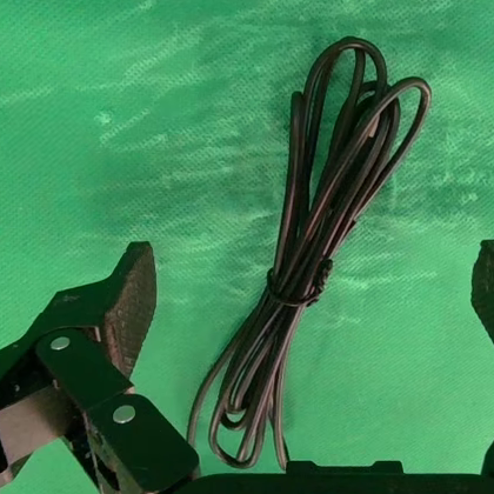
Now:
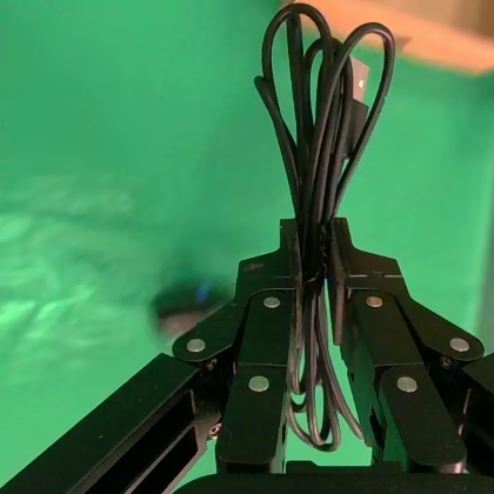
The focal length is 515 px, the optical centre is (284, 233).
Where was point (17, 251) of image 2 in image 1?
[217, 96]
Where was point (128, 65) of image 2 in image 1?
out of view
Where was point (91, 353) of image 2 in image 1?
[361, 297]
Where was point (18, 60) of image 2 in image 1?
out of view
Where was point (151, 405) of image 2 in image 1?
on the gripper
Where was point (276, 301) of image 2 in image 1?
on the gripper
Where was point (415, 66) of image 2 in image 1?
out of view
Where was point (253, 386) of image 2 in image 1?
on the gripper
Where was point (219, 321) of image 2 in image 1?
on the gripper
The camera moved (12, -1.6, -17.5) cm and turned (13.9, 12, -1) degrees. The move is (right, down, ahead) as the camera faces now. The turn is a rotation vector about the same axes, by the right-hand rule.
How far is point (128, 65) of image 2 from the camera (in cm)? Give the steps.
In image 1: out of view, so can't triangulate
Depth by eye ≈ 34.4 cm
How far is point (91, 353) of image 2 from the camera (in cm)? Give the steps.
In image 1: (361, 297)
Lens distortion: small
With the camera's turn undone = (361, 297) rotated by (-13.9, -12, 1) degrees = (251, 430)
Parallax in x = 251 - 91 = 160 px
Pixels from centre = 251 - 284 = -33 px
Depth = (focal length × move right - pixels from centre × move ahead) / parallax = (515 × 12 - (-33) × (-17.5)) / 160 = (6180 - 577.5) / 160 = 5602.5 / 160 = 35.0 cm
